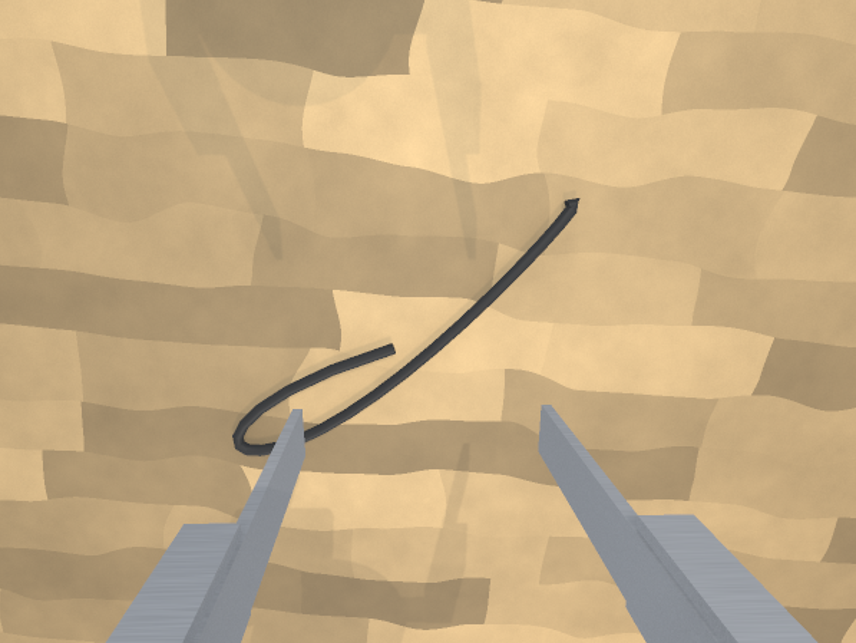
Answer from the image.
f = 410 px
Comparing distances from the fingertips to the spot at x=698, y=376 and to the spot at x=20, y=359, the shorter one belongs to the spot at x=698, y=376.
